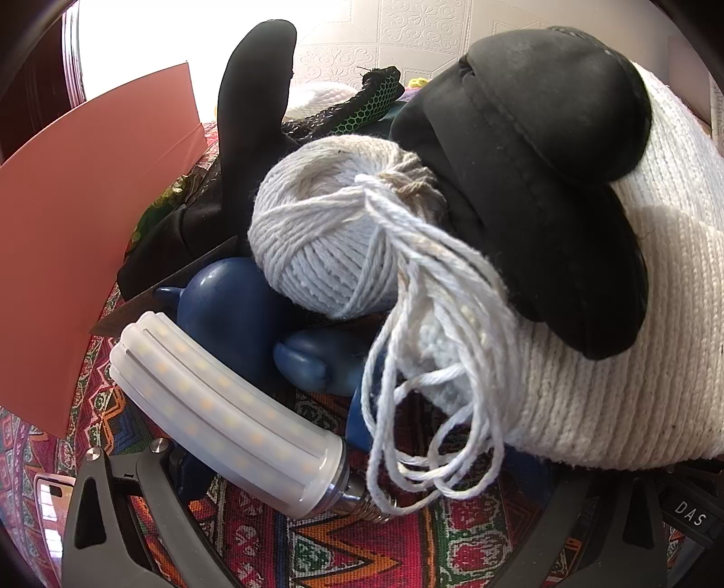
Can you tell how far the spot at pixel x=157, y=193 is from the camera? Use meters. 0.186 m, roughly.
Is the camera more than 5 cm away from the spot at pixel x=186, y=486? yes
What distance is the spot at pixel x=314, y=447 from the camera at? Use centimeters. Roughly 7.3 cm.
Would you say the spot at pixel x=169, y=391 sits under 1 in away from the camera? no
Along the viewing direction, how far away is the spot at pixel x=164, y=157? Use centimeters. About 18.6 cm from the camera.
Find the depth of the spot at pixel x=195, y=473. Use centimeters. Somewhere near 6.8 cm.
